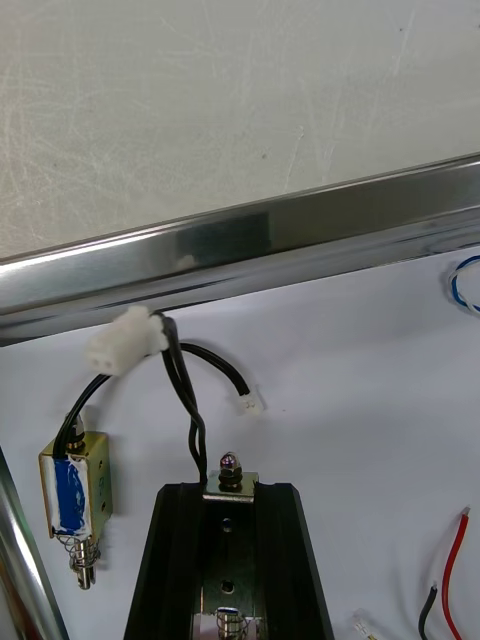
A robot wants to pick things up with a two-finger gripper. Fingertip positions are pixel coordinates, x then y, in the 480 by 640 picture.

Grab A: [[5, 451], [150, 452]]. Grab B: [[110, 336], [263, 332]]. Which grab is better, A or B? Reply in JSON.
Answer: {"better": "A", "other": "slips"}

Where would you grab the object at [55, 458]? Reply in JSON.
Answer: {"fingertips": [[12, 457], [147, 470]]}

